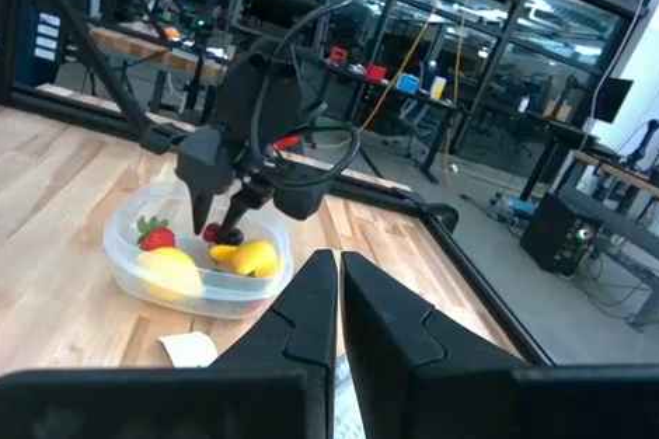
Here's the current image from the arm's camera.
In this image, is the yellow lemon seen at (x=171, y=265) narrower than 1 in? nope
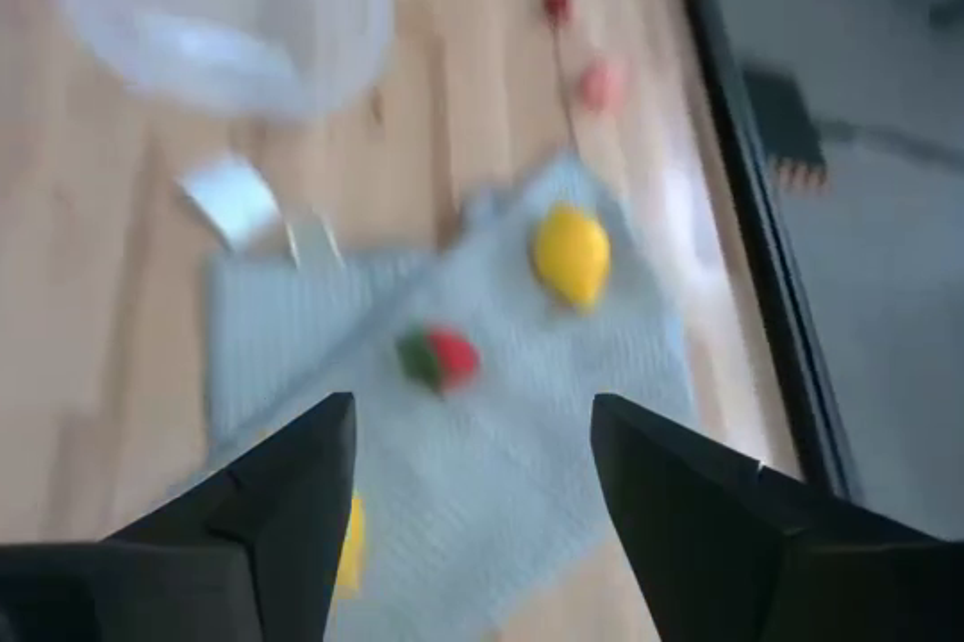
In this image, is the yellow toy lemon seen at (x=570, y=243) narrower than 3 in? yep
